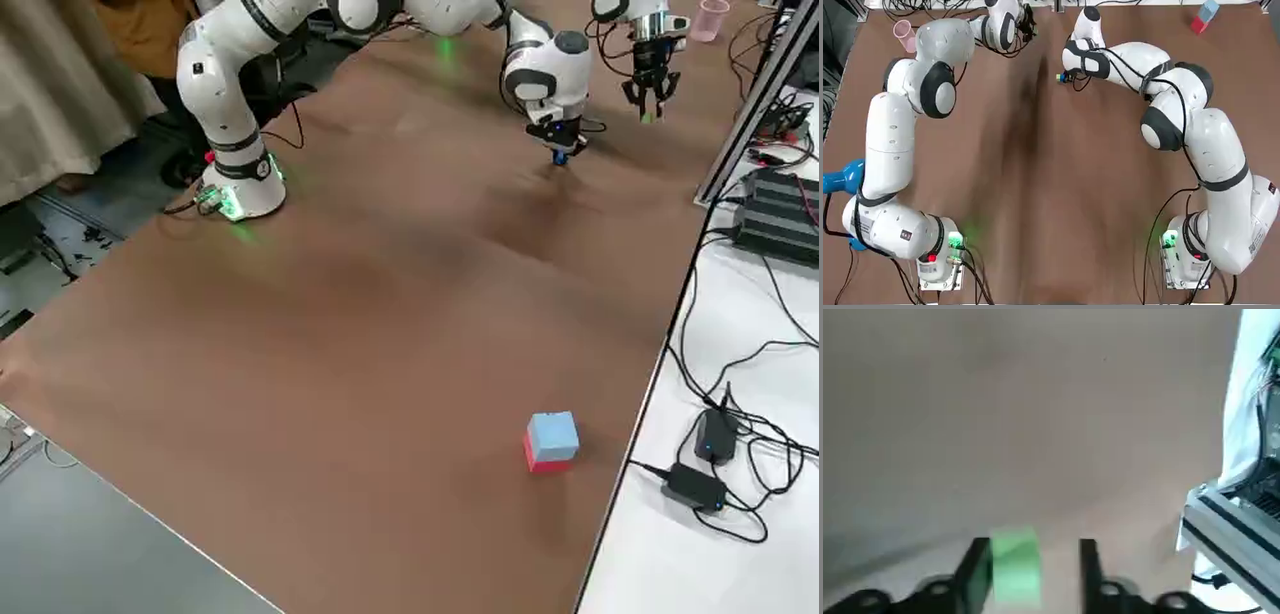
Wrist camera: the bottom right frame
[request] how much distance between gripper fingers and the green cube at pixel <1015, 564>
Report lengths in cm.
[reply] 1.0 cm
